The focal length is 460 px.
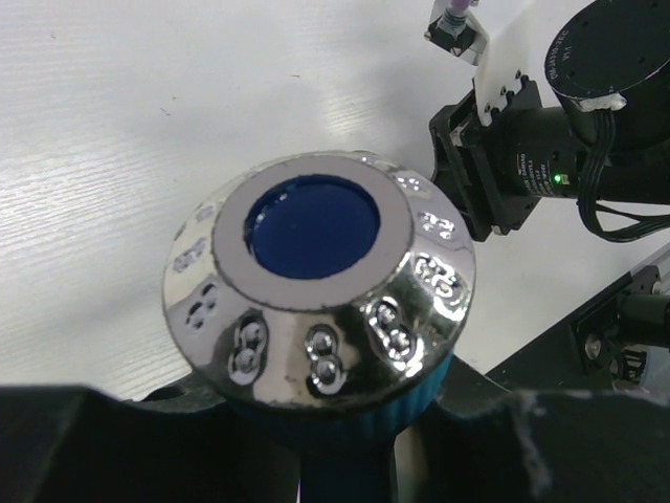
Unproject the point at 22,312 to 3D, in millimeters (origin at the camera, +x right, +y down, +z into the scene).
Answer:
(-169, 33, 256)

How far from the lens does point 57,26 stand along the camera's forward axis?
0.874 feet

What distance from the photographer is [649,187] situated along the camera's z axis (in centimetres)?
21.8

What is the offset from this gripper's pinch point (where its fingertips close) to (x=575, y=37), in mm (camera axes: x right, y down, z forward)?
(96, -109, 36)

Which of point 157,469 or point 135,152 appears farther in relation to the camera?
point 135,152

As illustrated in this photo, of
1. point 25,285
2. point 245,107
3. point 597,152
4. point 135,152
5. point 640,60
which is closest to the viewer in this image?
point 640,60

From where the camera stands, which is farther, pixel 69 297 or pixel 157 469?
pixel 69 297

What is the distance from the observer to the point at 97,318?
274 mm

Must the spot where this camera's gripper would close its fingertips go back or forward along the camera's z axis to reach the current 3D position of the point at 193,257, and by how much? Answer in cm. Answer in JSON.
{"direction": "back", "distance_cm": 8.1}

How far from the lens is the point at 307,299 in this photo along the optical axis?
60 mm

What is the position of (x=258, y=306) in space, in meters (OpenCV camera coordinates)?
(-0.010, 0.007, 0.061)

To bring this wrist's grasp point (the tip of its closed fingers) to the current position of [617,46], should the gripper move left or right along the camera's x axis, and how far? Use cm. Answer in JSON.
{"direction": "right", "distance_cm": 10.6}

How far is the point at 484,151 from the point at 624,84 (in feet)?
0.351

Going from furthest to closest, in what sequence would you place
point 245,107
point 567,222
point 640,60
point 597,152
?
point 567,222
point 245,107
point 597,152
point 640,60

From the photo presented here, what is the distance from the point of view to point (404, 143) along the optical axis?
14.99 inches

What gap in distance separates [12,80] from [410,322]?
0.943 feet

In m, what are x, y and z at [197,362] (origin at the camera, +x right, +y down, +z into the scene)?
(-0.018, 0.014, 0.060)

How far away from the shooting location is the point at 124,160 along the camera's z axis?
281mm

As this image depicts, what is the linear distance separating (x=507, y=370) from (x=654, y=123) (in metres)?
0.315

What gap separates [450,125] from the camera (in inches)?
10.73

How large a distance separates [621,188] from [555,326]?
0.288 m

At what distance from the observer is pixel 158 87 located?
291 millimetres

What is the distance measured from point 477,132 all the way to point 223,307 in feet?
0.799

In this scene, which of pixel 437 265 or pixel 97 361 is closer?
pixel 437 265

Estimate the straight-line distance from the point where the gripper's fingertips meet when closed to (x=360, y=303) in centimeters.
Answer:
9.1

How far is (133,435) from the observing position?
4.0 centimetres

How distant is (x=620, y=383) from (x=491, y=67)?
1.569 ft
